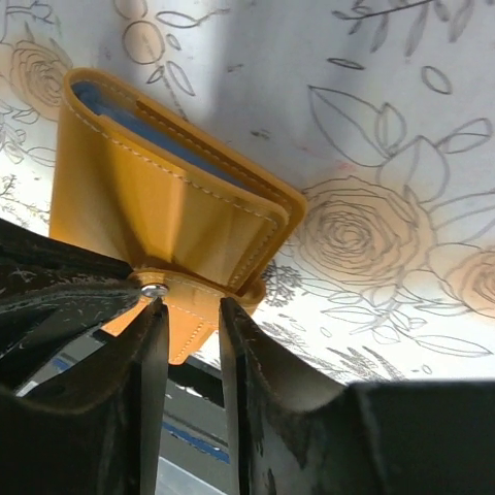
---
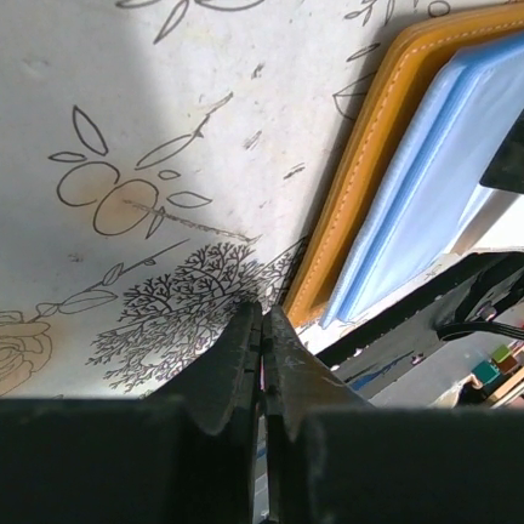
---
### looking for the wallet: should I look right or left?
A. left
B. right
B

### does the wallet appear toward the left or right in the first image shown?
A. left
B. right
A

